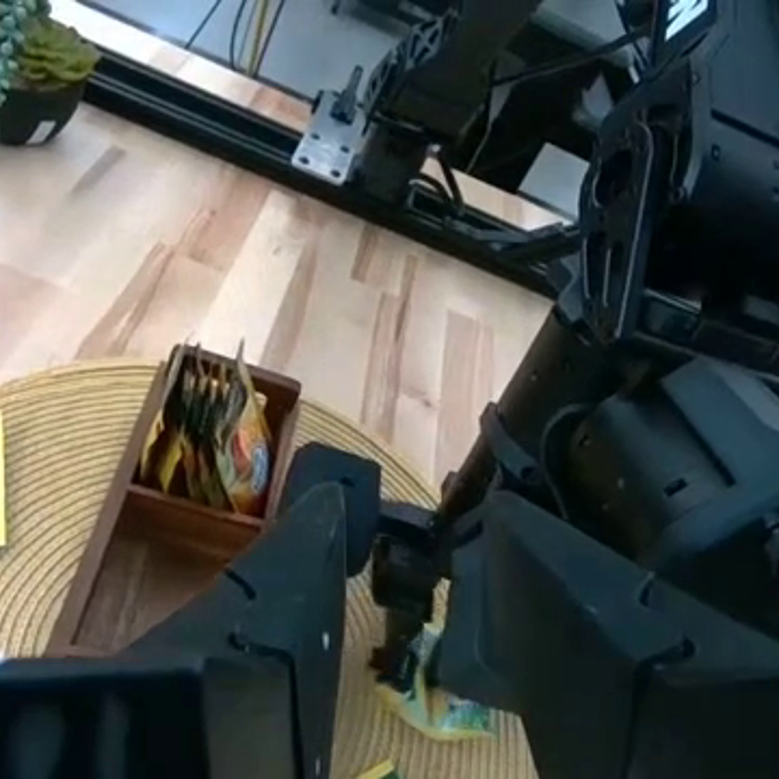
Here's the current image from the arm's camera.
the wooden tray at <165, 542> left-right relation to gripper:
left
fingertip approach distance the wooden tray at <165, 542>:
19.9 centimeters
